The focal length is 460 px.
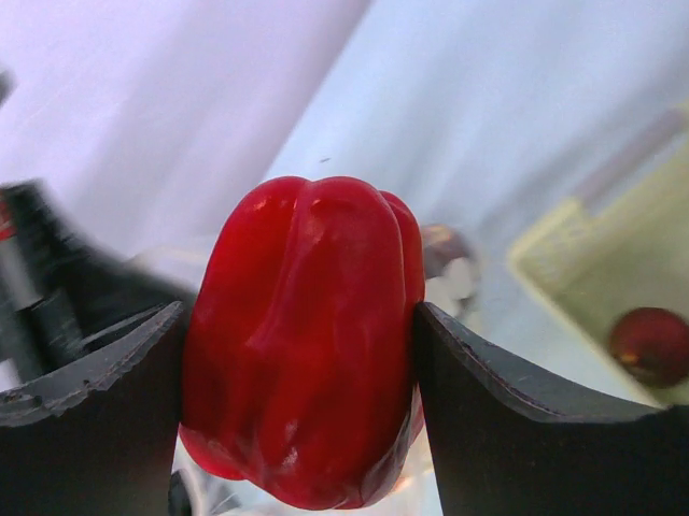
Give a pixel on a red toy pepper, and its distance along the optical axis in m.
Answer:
[301,333], 0.113 m

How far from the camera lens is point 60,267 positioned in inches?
7.80

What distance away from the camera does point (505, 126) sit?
468 mm

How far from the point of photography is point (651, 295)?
348 mm

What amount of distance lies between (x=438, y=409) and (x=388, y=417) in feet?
0.05

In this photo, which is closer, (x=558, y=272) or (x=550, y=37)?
(x=558, y=272)

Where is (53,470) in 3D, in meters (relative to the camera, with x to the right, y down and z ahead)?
(-0.041, 0.030, 0.062)

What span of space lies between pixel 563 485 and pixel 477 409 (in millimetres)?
30

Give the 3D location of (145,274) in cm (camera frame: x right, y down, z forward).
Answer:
(-10.1, 0.9, 22.8)

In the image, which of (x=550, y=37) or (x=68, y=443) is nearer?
(x=68, y=443)

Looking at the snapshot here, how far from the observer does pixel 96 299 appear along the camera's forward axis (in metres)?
0.21

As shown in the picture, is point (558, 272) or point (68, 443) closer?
point (68, 443)

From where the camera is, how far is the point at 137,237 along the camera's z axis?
1.943ft

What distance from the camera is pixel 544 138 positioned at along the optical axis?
0.44m

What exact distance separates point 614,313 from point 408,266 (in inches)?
11.28

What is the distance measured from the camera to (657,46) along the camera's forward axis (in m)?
0.42

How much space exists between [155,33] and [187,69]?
54 millimetres

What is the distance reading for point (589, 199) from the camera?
0.32 m
